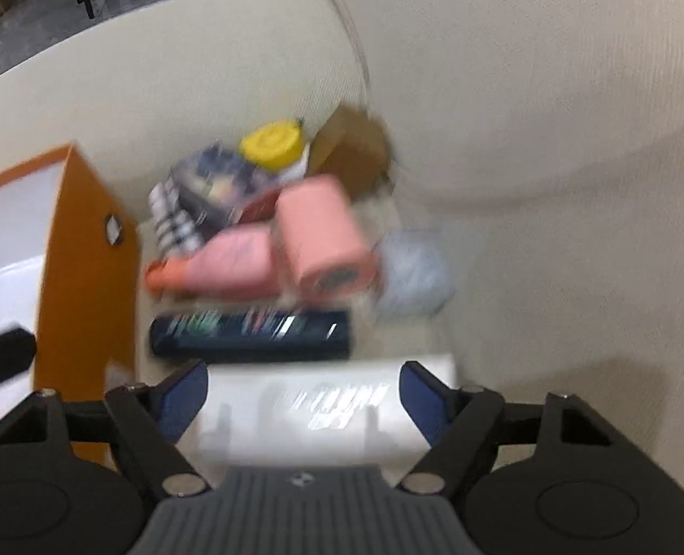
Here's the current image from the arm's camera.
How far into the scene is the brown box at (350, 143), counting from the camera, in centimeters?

Approx. 30.5cm

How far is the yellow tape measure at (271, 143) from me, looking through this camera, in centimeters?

Approx. 33.9cm

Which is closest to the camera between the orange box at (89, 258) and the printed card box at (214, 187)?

The orange box

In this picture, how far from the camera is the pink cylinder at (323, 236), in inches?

Approx. 10.6in

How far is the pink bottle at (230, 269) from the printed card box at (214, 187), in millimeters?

Approx. 78mm

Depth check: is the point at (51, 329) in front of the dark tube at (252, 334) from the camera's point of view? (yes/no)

Yes

